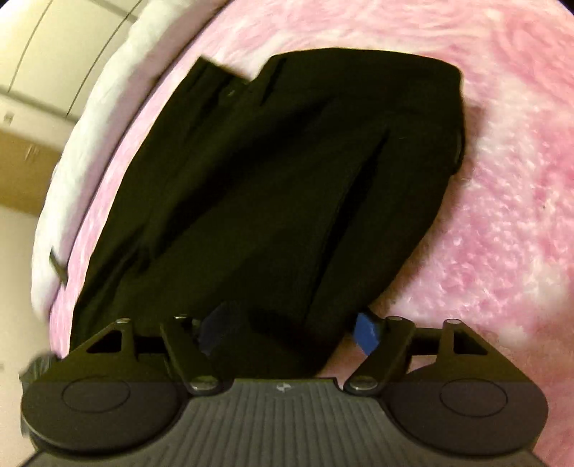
1. Estimate, in the real 3D scene, the distance from the point at 381,396 to the point at 100,406. In millimetres, please.
About 64 millimetres.
2. How far away from the viewer does the point at 418,272 sit, in millimetres?
About 125 millimetres.
3. Length of the straight line joining the point at 434,69 and the point at 441,263, in millimetres?
About 109 millimetres.
4. The point at 441,263 is further than the point at 311,412 by how much, in millimetres?
About 73 millimetres.
5. Tell me the distance between the camera and the point at 381,396. In millimetres, please.
About 52 millimetres.
6. Which object lies further away from the lens, the point at 434,69 or the point at 91,115?
The point at 91,115.
7. Tell me the distance from the viewpoint to the point at 100,406. In millimetres, please.
About 40 millimetres.
8. how far is the point at 311,412 from the point at 418,272 in real life
In millimetres, please.
About 101 millimetres.
